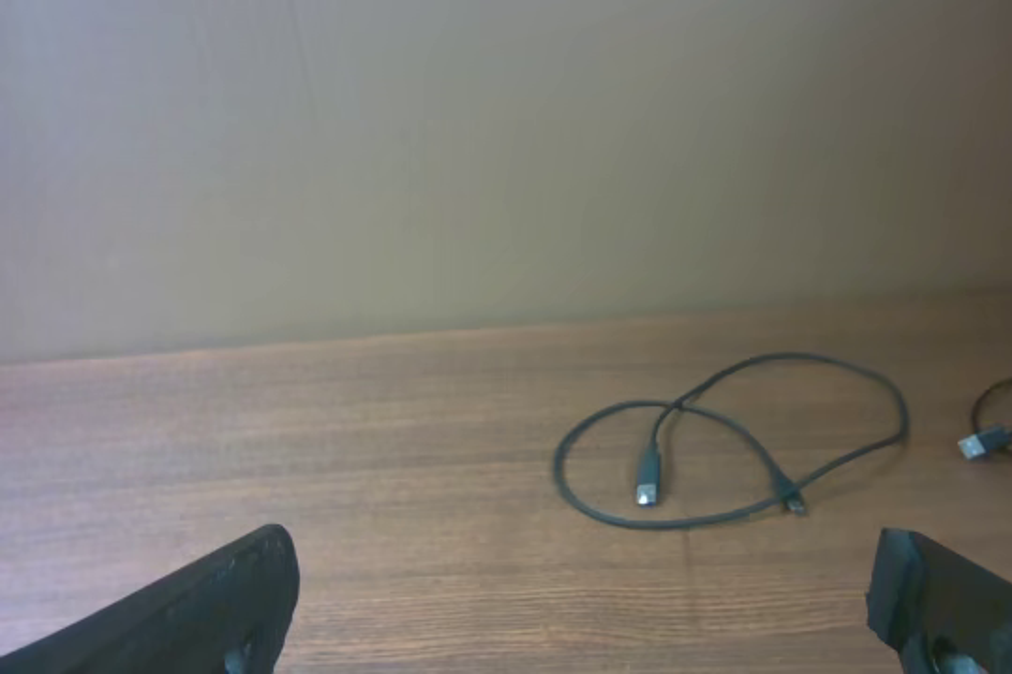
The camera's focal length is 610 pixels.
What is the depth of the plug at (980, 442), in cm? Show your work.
Real size ≈ 3.4 cm
Edges: (961, 451), (1008, 432)
Size in pixels = √((1008 - 961)² + (451 - 432)²) = 51 px
Depth = focal length · real size / size in pixels = 610 · 3.4 / 51 = 40.7 cm
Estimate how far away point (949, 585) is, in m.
0.077
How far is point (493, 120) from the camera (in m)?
0.560
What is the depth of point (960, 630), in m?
0.075
